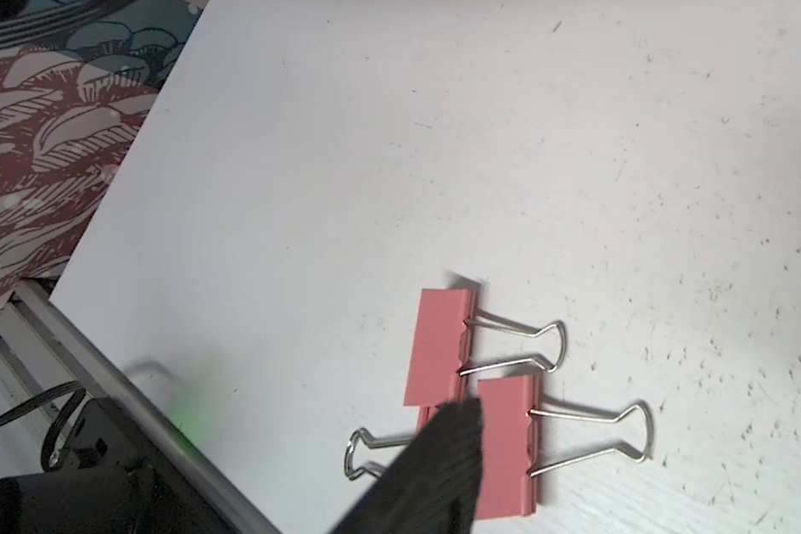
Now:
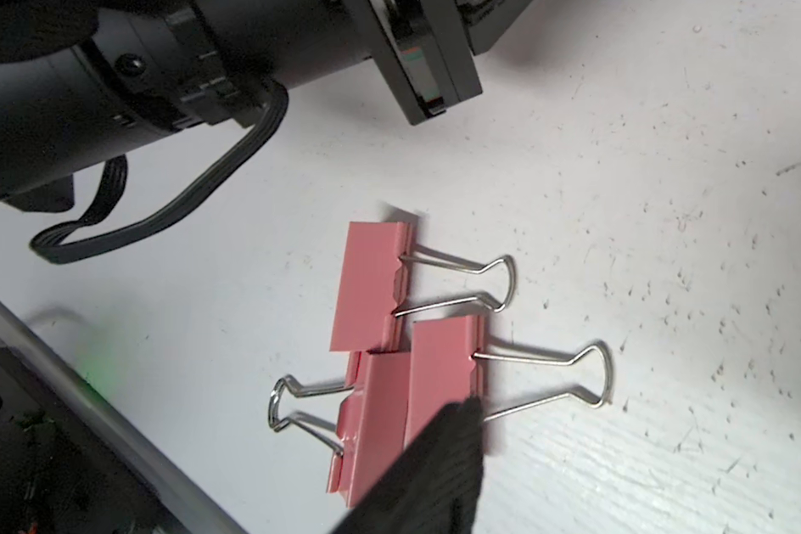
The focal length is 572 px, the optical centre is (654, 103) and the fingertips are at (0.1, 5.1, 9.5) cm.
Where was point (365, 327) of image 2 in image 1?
[433, 384]
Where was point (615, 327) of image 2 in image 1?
[655, 388]
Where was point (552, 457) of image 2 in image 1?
[599, 507]
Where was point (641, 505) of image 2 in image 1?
out of view
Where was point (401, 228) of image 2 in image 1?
[466, 295]
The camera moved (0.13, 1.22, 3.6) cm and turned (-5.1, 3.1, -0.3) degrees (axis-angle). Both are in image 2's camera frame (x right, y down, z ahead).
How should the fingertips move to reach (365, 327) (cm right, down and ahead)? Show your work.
In image 1: (433, 384)
Lens distortion: small
With the camera's turn undone = (433, 384) rotated by (5.1, -3.1, 0.3) degrees = (405, 327)
Parallax in x = 405 - 365 = 40 px
Pixels from centre = 405 - 654 = -249 px
Depth = (focal length * move right - pixels from centre * move ahead) / parallax = (572 * 0.13 - (-249) * 3.6) / 40 = (74.36 - (-896.4)) / 40 = 970.76 / 40 = 24.3 cm
Right of the camera ~ -12.4 cm
Down from the camera ~ 8.8 cm
Offset = (right, down, depth) - fingertips = (-12.4, 8.8, 24.3) - (0.1, 5.1, 9.5) = (-12.5, 3.7, 14.8) cm
Between the fingers? no
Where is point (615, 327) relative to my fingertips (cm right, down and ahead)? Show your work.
In image 1: (655, 388)
Lens distortion: small
With the camera's turn undone = (655, 388) rotated by (5.1, -3.1, 0.3) degrees = (623, 327)
Parallax in x = 623 - 615 = 8 px, too small to triangulate
Depth ~ 21.7 cm
Right of the camera ~ -1.5 cm
Down from the camera ~ 7.9 cm
Offset = (right, down, depth) - fingertips = (-1.5, 7.9, 21.7) - (0.1, 5.1, 9.5) = (-1.6, 2.8, 12.2) cm
Between the fingers? no
